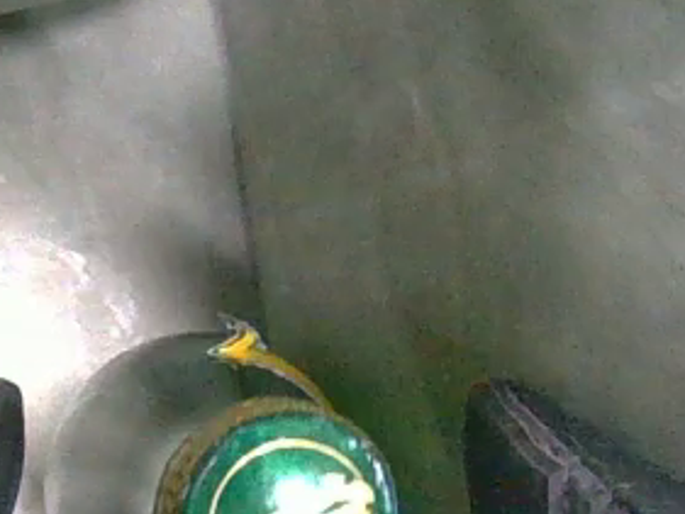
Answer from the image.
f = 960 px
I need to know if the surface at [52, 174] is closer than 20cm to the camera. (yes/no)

no

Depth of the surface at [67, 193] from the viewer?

The camera is 28.8cm from the surface at [67, 193].

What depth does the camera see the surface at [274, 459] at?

The surface at [274, 459] sits about 10.5cm away.

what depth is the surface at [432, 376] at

Roughly 16.7cm.

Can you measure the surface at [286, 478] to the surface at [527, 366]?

Approximately 4.7cm.

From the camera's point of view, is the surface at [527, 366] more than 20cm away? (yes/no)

no

